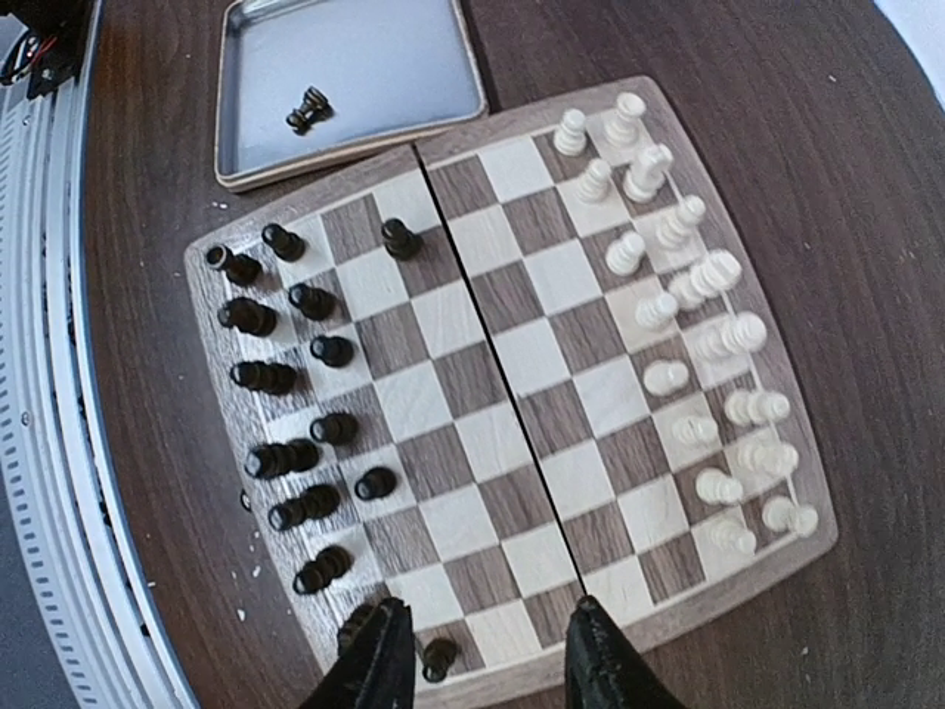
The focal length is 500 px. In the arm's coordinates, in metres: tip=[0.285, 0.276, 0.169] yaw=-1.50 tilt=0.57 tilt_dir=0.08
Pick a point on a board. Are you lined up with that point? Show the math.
Board: pixel (490, 384)
Going straight down, the gripper lands at: (490, 513)
Error right in the image ~ 0.001 m
Error up in the image ~ 0.059 m
Image right, in the arm's axes = (cos(yaw), sin(yaw)) = (cos(-1.50), sin(-1.50)) = (0.071, -0.997)
Image up, in the arm's axes = (-sin(yaw), cos(yaw)) = (0.997, 0.071)
Move = error right * image right + error up * image up = 0.001 * (0.071, -0.997) + 0.059 * (0.997, 0.071) = (0.059, 0.003) m
New position = tip + move = (0.285, 0.276) + (0.059, 0.003) = (0.344, 0.279) m
Distance to move = sqrt(0.059**2 + 0.003**2) = 0.059 m
Lined up (within 0.02 m)? 0.059 >= 0.02, so no
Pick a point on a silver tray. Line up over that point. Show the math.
Silver tray: pixel (392, 62)
Going straight down, the gripper lands at: (490, 513)
Error right in the image ~ -0.057 m
Error up in the image ~ 0.266 m
Image right, in the arm's axes = (cos(yaw), sin(yaw)) = (cos(-1.50), sin(-1.50)) = (0.071, -0.997)
Image up, in the arm's axes = (-sin(yaw), cos(yaw)) = (0.997, 0.071)
Move = error right * image right + error up * image up = -0.057 * (0.071, -0.997) + 0.266 * (0.997, 0.071) = (0.261, 0.076) m
New position = tip + move = (0.285, 0.276) + (0.261, 0.076) = (0.546, 0.352) m
Distance to move = sqrt(0.261**2 + 0.076**2) = 0.272 m
Already lined up (within 0.02 m)? 0.272 >= 0.02, so no
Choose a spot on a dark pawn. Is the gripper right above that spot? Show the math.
Dark pawn: pixel (241, 313)
Going straight down, the gripper lands at: (490, 513)
Error right in the image ~ -0.109 m
Error up in the image ~ 0.089 m
Image right, in the arm's axes = (cos(yaw), sin(yaw)) = (cos(-1.50), sin(-1.50)) = (0.071, -0.997)
Image up, in the arm's axes = (-sin(yaw), cos(yaw)) = (0.997, 0.071)
Move = error right * image right + error up * image up = -0.109 * (0.071, -0.997) + 0.089 * (0.997, 0.071) = (0.081, 0.115) m
New position = tip + move = (0.285, 0.276) + (0.081, 0.115) = (0.366, 0.391) m
Distance to move = sqrt(0.081**2 + 0.115**2) = 0.141 m
Lined up (within 0.02 m)? 0.141 >= 0.02, so no
